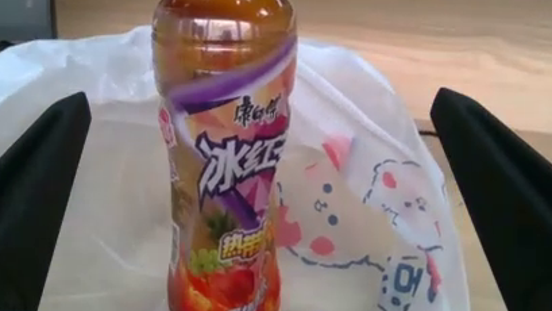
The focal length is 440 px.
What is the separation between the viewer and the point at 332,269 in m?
0.300

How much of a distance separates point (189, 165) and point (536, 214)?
0.397 ft

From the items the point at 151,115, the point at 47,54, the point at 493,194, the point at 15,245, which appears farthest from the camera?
the point at 151,115

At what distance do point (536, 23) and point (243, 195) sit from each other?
418mm

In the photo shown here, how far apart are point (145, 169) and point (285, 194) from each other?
0.106m

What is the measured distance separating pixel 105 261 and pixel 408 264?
0.612 ft

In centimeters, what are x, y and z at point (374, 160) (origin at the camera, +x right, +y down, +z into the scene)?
(6.2, 0.3, 29.1)

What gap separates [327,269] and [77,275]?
0.524 feet

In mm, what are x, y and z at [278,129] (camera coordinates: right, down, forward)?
(1, -10, 175)

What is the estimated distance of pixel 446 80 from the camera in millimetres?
507

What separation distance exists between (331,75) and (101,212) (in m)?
0.183

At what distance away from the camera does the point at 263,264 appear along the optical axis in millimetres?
226

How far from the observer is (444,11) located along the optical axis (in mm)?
468

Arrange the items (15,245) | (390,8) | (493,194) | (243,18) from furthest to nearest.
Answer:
1. (390,8)
2. (243,18)
3. (493,194)
4. (15,245)

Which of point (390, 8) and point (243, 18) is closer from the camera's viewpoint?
point (243, 18)

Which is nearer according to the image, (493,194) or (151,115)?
(493,194)

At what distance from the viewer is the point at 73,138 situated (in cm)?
10.5

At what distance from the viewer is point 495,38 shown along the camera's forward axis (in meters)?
0.475

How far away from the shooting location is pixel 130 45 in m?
0.253

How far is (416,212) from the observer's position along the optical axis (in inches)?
10.29

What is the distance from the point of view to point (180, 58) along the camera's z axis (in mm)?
153

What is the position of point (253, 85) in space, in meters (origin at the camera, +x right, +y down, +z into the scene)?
(-0.008, -0.024, 0.153)

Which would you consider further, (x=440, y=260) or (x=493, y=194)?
(x=440, y=260)
